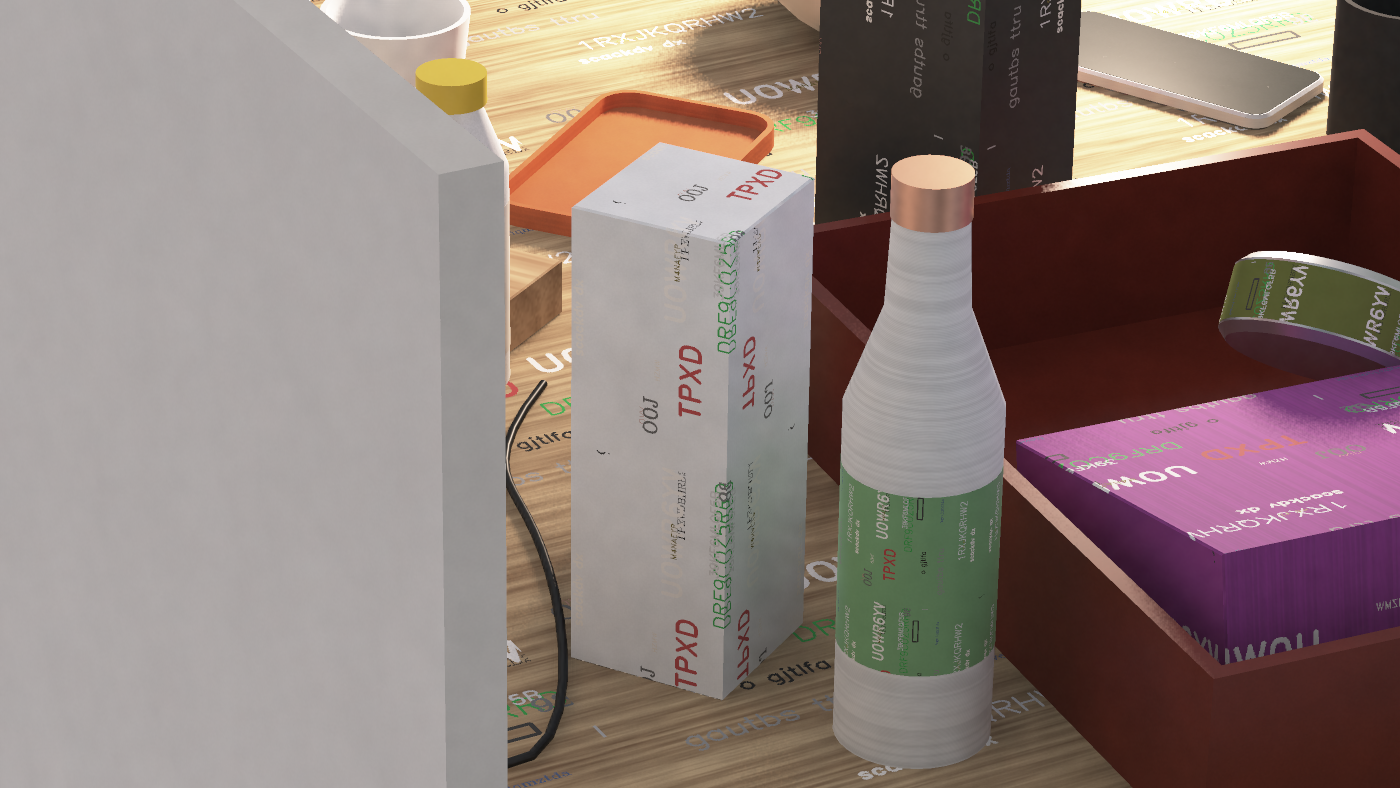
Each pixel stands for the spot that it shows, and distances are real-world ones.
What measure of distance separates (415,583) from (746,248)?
1.283 feet

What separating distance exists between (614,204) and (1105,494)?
22.0 centimetres

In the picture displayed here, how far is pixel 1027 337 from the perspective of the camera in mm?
2081

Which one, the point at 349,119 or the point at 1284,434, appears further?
the point at 1284,434

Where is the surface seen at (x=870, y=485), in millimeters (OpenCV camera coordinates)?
(62, 33, 1722)

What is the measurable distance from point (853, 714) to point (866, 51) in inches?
17.16

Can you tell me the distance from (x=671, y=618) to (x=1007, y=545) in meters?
0.133

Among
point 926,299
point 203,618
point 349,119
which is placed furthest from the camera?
point 926,299

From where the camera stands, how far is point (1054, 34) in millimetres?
2093

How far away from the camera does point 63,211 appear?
1.584 metres

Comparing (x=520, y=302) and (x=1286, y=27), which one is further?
(x=1286, y=27)

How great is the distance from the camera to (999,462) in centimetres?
173.1

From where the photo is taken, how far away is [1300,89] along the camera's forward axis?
7.625 ft

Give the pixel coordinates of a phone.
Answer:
(1190,73)

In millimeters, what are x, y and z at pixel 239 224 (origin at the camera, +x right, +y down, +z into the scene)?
(-140, -52, 1440)

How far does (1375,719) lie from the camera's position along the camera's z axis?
1.723 m

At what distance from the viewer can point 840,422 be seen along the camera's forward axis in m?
1.954

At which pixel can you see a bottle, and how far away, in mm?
[920, 494], 1716 mm

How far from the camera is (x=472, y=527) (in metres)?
1.351
